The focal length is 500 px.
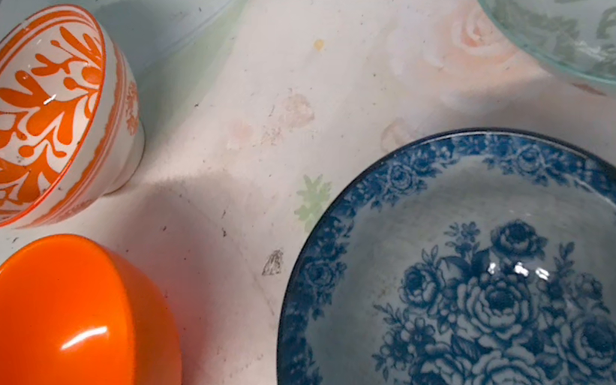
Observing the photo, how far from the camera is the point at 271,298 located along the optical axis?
0.770ft

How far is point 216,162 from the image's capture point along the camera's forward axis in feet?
0.889

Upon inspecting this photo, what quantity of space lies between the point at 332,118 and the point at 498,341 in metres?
0.118

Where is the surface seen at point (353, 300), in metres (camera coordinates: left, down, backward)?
(-0.017, 0.035, -0.181)

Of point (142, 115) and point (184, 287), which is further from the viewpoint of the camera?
point (142, 115)

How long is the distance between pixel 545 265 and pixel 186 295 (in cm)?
16.7

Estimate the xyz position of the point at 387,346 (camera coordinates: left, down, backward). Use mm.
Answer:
(-29, 51, -186)

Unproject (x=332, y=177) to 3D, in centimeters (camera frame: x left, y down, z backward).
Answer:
(-1.2, -0.7, -23.6)

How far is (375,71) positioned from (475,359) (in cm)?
12.7

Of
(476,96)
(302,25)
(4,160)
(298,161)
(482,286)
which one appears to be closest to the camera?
(482,286)

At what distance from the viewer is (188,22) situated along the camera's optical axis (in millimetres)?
311

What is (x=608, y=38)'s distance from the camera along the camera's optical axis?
18.2cm

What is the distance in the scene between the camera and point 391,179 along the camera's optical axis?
0.543 ft

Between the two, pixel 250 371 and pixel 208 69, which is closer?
pixel 250 371

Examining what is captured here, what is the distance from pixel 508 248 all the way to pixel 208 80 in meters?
0.187

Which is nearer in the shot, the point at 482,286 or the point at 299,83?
the point at 482,286

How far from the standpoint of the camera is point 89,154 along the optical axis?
0.233 m

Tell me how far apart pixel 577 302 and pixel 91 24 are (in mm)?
241

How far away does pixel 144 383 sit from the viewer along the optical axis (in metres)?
0.190

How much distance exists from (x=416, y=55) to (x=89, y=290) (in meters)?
0.180

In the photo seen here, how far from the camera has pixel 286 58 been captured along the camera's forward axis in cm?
26.7

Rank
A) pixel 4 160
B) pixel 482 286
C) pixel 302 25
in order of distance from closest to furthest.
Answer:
pixel 482 286 → pixel 302 25 → pixel 4 160

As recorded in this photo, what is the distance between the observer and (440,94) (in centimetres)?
22.0
